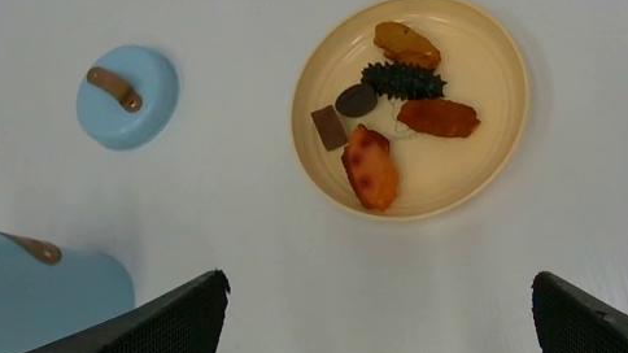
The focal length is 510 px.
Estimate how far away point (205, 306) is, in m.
0.134
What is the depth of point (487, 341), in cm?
37.8
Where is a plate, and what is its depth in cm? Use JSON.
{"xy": [444, 171], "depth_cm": 41.6}
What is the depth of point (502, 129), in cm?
40.9
